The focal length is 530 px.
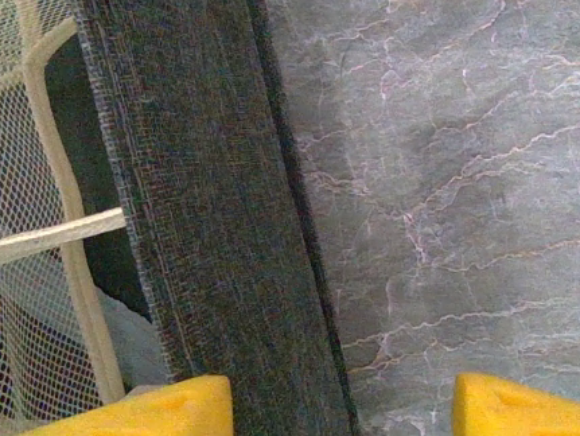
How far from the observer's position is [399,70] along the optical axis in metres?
0.17

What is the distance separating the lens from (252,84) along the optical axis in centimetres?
16.2

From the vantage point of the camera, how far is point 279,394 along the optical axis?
138 millimetres

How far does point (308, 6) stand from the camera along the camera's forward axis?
179mm

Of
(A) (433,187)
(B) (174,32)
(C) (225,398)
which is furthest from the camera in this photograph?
(A) (433,187)

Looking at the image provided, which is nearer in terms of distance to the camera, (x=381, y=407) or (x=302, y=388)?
(x=302, y=388)

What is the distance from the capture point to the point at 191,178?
0.12 meters

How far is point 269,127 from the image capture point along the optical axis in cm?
17.0

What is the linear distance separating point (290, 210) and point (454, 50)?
2.98 inches

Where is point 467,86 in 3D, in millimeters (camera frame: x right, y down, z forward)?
(59, -43, 168)

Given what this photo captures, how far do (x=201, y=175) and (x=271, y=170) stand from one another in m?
0.04

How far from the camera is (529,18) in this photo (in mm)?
159

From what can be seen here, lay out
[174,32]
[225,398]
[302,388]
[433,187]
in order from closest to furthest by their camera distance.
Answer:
1. [225,398]
2. [174,32]
3. [302,388]
4. [433,187]

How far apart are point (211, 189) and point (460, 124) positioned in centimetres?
9.0

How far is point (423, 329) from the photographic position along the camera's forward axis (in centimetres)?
18.3

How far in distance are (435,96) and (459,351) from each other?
0.291ft

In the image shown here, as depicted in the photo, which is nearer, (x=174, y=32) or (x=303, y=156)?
(x=174, y=32)

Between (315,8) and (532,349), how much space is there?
13.8 centimetres

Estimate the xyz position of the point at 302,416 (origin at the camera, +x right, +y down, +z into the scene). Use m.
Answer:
(0.004, 0.056, 0.151)

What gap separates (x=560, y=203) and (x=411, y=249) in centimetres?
5.1

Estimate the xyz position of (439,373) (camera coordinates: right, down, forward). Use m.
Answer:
(0.053, 0.055, 0.183)

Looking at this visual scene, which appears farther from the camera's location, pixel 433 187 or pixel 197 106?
pixel 433 187

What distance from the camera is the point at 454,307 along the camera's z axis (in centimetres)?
17.9
